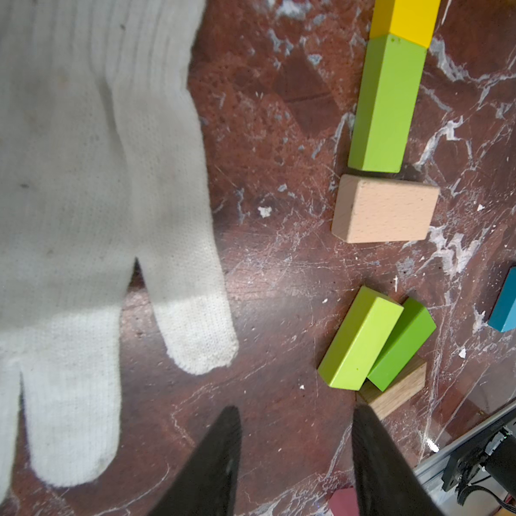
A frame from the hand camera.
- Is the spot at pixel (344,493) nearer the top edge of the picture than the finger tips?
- No.
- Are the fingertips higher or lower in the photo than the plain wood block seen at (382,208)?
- Lower.
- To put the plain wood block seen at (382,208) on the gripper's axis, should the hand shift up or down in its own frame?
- Up.
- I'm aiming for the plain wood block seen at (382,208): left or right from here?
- Right.
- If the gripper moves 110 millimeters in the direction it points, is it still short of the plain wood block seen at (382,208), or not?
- No.
